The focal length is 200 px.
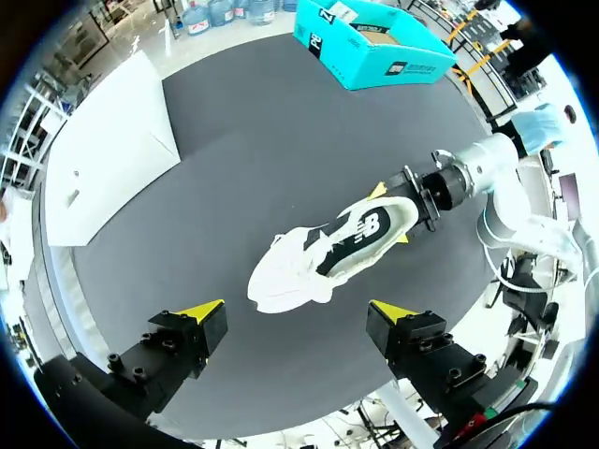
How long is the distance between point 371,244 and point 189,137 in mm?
407

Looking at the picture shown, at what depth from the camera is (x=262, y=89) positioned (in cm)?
35.1

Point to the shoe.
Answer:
(328, 253)

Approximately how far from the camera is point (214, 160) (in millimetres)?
335

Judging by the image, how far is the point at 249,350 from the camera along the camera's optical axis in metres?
0.324

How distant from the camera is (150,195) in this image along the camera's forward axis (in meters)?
0.318

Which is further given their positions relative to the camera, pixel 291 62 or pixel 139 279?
pixel 291 62

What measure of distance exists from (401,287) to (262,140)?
0.406m

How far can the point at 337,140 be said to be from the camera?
0.360 meters

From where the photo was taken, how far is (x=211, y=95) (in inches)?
13.34

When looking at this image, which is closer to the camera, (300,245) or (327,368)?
(300,245)

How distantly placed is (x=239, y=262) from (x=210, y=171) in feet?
0.580

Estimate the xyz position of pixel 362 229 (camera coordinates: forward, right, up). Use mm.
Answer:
(320, 109, -1)

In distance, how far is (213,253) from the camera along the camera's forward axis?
1.077ft

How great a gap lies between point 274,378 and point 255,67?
2.314ft

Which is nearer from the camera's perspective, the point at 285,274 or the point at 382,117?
the point at 285,274

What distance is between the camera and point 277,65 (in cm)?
35.8

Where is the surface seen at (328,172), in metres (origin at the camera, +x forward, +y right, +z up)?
(0.355, 0.056, 0.105)
